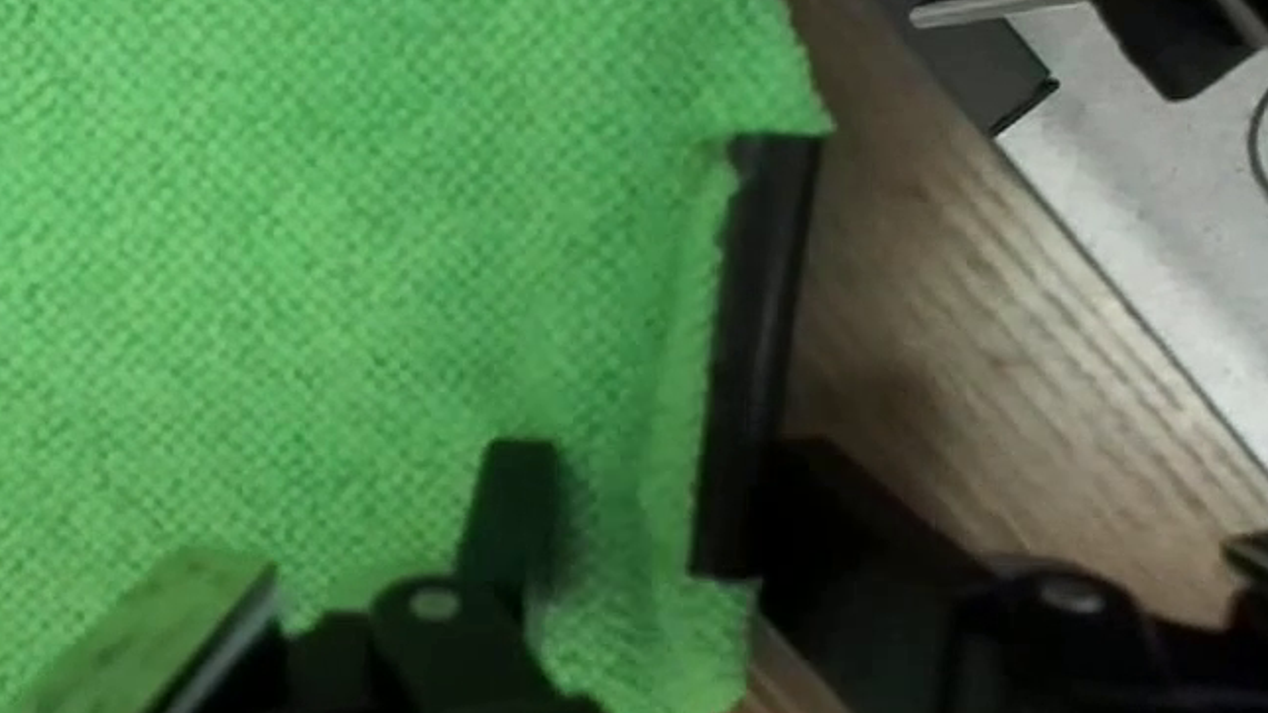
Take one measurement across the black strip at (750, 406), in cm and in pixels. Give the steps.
Actual size ≈ 4.8 cm
Edge pixels: (733, 580), (777, 135)
Size in pixels = √((777 - 733)² + (580 - 135)²) = 447 px
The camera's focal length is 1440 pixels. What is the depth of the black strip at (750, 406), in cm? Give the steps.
Depth = focal length · actual size / size in pixels = 1440 · 4.8 / 447 = 15.5 cm
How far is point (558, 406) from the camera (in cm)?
16.0
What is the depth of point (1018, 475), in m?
0.17
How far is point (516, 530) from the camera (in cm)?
14.3
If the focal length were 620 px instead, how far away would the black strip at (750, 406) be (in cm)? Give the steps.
Depth = focal length · actual size / size in pixels = 620 · 4.8 / 447 = 6.7 cm
